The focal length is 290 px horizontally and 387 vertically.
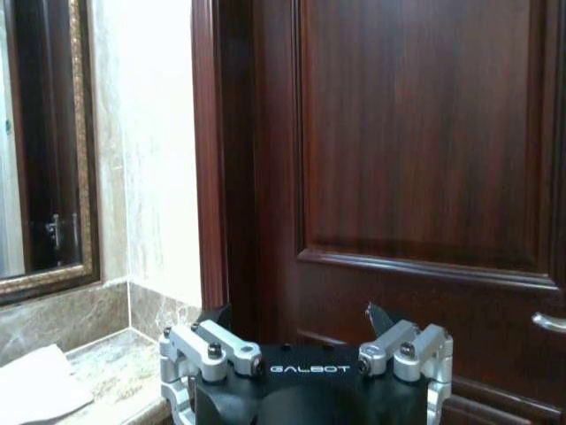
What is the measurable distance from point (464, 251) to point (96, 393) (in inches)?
30.16

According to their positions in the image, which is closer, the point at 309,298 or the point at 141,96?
the point at 309,298

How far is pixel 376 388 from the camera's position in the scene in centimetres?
11.8

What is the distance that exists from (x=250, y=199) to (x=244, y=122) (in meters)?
0.139

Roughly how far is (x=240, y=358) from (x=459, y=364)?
484 millimetres

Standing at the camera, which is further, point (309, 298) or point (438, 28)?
point (309, 298)

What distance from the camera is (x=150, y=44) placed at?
807 mm

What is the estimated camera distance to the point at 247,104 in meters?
0.689

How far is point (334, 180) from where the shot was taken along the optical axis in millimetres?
594

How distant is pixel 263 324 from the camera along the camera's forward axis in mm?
721

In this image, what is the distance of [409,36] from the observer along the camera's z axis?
1.626ft

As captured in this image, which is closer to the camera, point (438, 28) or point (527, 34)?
point (527, 34)

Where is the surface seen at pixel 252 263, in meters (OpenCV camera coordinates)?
(-0.086, 0.088, 0.713)

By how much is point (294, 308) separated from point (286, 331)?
51mm

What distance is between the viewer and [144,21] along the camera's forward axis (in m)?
0.821

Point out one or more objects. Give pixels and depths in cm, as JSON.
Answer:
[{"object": "towel", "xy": [35, 386], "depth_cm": 61.9}]

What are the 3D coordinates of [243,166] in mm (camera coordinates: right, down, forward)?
(-104, -89, 686)

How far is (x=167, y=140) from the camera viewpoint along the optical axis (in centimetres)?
77.1
